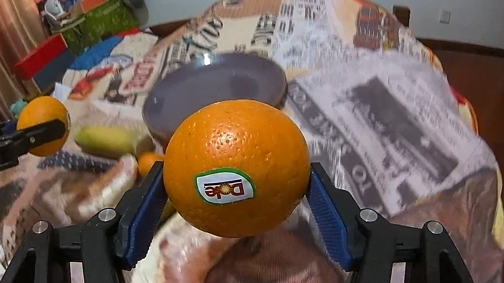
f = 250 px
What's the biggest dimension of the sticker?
0.02 m.
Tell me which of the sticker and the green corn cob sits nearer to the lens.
The sticker.
